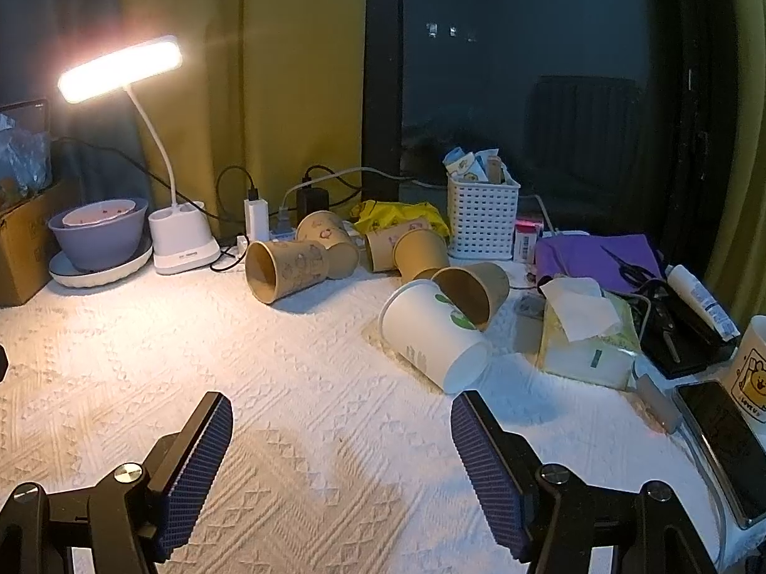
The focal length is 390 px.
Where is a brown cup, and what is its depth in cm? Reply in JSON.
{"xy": [279, 266], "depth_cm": 42.0}
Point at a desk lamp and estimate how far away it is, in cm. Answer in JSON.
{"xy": [185, 244], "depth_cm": 55.7}
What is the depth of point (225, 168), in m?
0.556
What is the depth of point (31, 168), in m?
0.448
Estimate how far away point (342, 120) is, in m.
0.543
